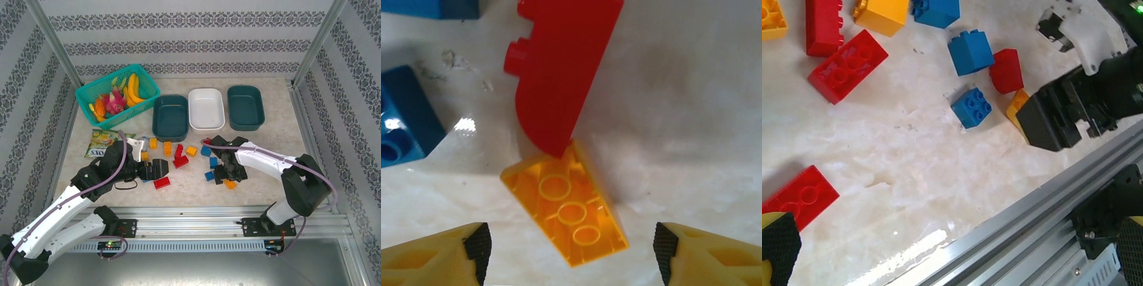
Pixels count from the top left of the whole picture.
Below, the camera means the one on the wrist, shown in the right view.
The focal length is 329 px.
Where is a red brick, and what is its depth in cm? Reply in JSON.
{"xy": [795, 199], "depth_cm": 23.1}
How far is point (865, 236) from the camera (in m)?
0.275
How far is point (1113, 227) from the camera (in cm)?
45.6
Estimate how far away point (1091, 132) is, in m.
0.294
